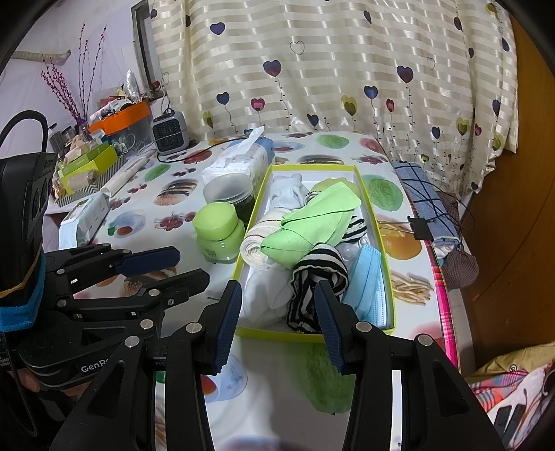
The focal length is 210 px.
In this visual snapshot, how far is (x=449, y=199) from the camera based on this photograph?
591mm

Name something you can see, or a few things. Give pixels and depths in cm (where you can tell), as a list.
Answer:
- white folded cloth (263, 295): 17.1 cm
- black-and-white striped sock (314, 277)
- smooth green cloth (311, 221): 17.0 cm
- pleated blue face mask (367, 288): 17.2 cm

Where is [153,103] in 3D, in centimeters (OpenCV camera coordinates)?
(-53.6, -56.5, 69.6)

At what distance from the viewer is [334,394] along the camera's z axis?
0.451ft

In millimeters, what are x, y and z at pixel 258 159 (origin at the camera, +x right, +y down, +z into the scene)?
(-28, -119, 333)

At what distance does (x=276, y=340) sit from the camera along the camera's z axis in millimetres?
177

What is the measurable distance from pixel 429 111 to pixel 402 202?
54.7 centimetres

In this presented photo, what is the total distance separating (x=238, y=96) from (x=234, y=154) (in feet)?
1.548

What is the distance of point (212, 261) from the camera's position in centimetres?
26.1

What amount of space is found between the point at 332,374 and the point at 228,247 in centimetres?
17.2

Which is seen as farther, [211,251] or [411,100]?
[411,100]

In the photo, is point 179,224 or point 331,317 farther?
point 179,224

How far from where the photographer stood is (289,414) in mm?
130

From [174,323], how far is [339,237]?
0.197 meters

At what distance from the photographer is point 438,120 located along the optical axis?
522 millimetres

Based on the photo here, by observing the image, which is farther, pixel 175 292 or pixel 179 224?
pixel 179 224

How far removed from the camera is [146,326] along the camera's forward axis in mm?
82

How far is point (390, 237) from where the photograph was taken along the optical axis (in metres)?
0.258
